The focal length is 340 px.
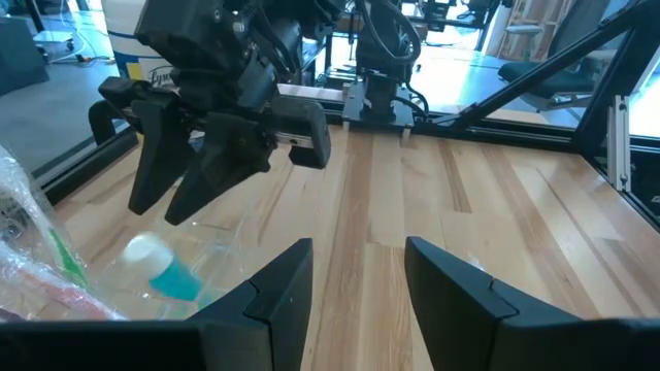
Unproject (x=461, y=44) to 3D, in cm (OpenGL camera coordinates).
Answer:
(155.0, 172.9, -397.4)

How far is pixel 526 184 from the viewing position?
0.488 metres

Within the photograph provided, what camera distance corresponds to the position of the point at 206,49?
0.205 meters

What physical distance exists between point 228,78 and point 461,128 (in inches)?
18.52

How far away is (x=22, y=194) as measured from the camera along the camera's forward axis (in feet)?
0.573

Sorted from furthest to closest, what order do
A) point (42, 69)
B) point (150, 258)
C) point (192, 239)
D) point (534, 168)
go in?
point (42, 69)
point (534, 168)
point (192, 239)
point (150, 258)

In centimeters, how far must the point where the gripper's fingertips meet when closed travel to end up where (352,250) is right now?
25.1

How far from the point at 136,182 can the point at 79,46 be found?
4793 mm

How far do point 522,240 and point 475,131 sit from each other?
263 mm

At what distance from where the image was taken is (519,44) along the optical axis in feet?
12.154

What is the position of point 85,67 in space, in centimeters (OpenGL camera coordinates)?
(-264.7, 130.3, -353.7)

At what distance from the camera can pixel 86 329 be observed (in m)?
0.035

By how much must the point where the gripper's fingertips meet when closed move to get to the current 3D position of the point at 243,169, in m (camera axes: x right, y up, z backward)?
(-0.077, 0.034, -0.142)

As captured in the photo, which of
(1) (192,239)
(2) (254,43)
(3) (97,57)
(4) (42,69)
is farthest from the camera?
(3) (97,57)

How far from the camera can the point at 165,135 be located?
0.239 meters

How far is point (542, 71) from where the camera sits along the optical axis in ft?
1.712

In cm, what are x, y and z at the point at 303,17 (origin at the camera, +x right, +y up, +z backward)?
(-2.6, 15.7, -30.4)

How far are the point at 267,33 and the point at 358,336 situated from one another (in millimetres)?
256

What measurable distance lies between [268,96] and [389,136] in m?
0.360

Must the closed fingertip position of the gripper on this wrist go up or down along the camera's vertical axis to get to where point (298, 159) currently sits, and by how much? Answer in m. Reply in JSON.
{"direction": "up", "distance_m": 0.042}

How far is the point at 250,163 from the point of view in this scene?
0.821ft

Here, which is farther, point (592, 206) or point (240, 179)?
point (592, 206)

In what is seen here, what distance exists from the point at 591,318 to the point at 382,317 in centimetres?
19.5

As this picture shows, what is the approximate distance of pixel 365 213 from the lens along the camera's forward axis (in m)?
0.409

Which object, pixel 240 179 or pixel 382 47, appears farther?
pixel 382 47

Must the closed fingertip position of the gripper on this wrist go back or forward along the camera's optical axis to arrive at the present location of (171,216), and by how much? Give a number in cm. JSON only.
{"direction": "forward", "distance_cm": 10.2}
